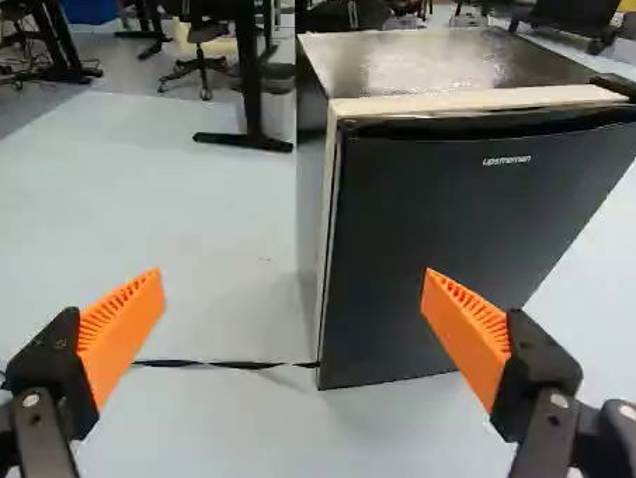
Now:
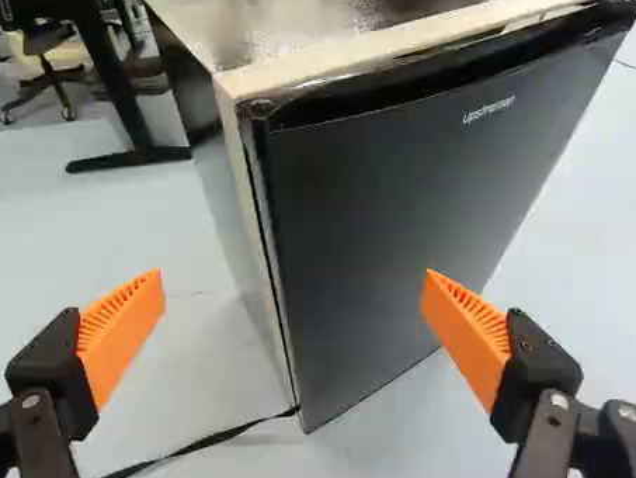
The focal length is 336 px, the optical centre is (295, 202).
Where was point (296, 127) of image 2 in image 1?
[372, 138]
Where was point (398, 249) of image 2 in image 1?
[427, 245]
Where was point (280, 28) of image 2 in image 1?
[383, 77]
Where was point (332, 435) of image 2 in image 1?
[342, 399]
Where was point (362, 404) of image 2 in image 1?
[374, 388]
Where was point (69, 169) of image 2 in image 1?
[195, 138]
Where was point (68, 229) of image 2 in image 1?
[184, 182]
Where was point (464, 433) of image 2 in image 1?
[455, 445]
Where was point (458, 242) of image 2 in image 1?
[483, 263]
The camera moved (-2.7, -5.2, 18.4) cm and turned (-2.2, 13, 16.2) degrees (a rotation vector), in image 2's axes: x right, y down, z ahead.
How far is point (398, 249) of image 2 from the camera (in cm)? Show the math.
In image 1: (427, 245)
Lens distortion: small
With the camera's turn undone = (427, 245) rotated by (2.2, -13, -16.2) degrees = (350, 204)
Shift in x = 350 - 398 = -48 px
Pixels from centre = 350 - 295 = 55 px
Depth = (focal length · move right - pixels from centre · move ahead) / shift = (336 · (-2.7) - 55 · 18.4) / (-48) = (-907.2 - 1012) / (-48) = -1919.2 / (-48) = 40.0 cm
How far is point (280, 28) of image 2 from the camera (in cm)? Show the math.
In image 1: (383, 77)
Lens distortion: small
With the camera's turn undone = (383, 77) rotated by (2.2, -13, -16.2) degrees = (267, 56)
Shift in y = 56 - 28 = 28 px
Pixels from centre = 56 - 202 = -146 px
Depth = (focal length · move down - pixels from centre · move ahead) / shift = (336 · (-5.2) - (-146) · 18.4) / 28 = (-1747.2 - (-2686.4)) / 28 = 939.2 / 28 = 33.5 cm
